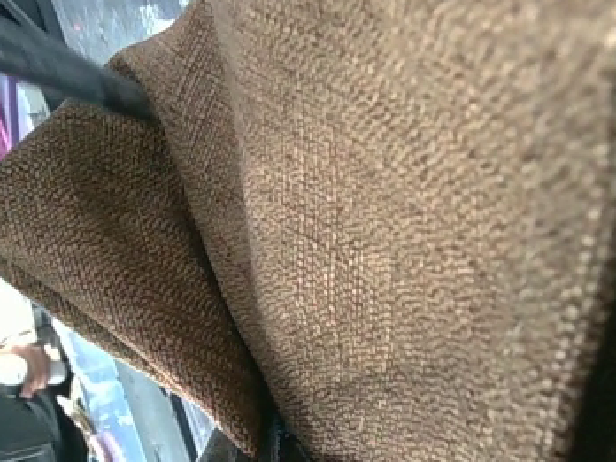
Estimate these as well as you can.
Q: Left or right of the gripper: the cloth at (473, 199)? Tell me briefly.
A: For the cloth at (473, 199), it's right.
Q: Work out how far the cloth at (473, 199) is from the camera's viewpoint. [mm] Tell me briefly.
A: The camera is 66 mm from the cloth at (473, 199).
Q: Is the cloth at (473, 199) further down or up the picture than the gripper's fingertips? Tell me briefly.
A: The cloth at (473, 199) is further up in the picture.
